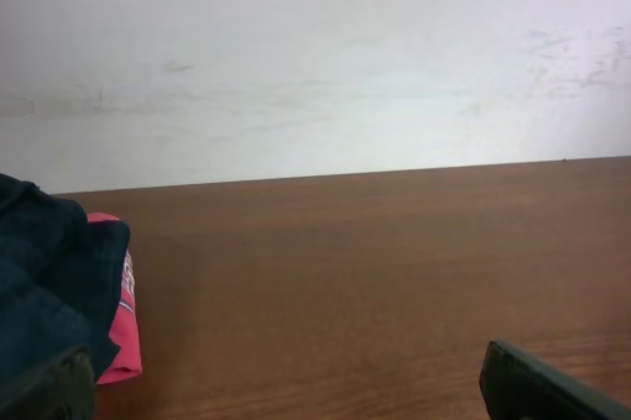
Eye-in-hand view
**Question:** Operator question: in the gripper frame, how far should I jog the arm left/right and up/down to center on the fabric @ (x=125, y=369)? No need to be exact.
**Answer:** 12 cm to the left; 14 cm down.

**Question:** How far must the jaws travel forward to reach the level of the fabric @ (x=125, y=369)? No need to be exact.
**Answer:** 14 cm.

